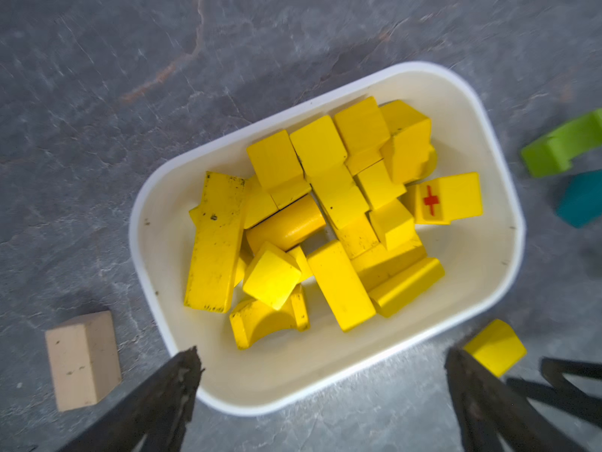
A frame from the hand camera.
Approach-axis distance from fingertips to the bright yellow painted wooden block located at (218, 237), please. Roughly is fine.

9 centimetres

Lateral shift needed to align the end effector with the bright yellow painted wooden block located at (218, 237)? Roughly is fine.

7 centimetres left

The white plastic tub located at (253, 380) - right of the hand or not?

nope

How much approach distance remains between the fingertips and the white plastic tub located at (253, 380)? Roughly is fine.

5 centimetres

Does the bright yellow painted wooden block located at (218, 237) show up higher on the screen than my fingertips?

yep

